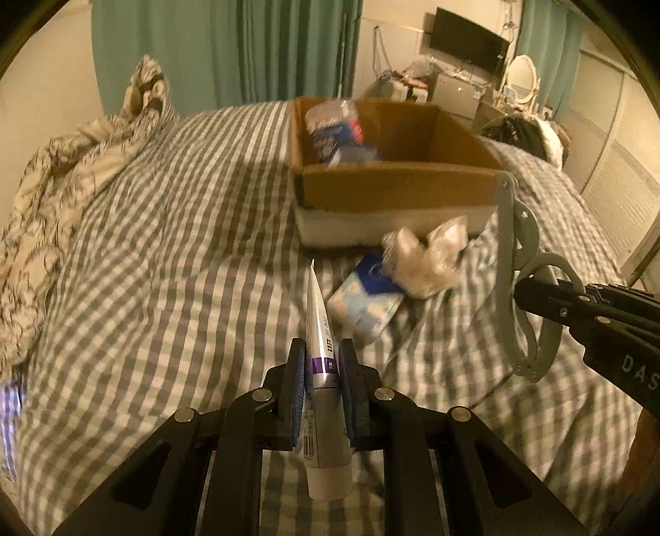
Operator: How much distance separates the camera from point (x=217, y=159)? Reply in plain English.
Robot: The depth is 32.1 cm.
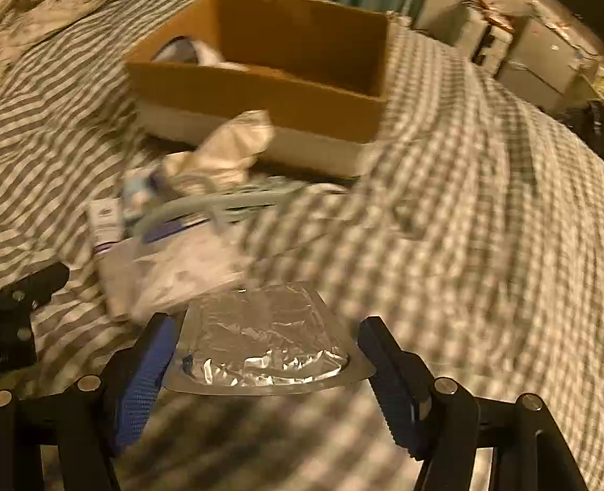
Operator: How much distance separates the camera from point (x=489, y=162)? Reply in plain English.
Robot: The depth is 36.5 cm.
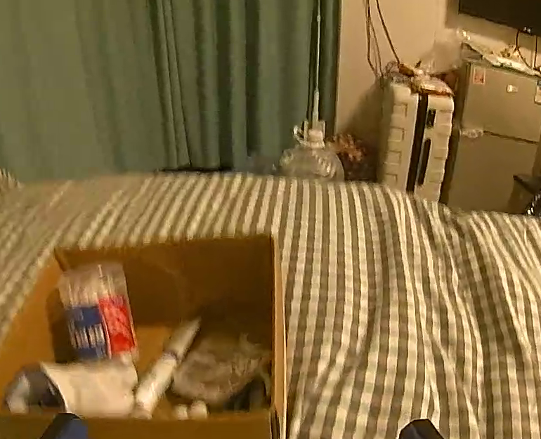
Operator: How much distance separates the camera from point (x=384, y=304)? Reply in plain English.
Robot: The depth is 42.0 cm.
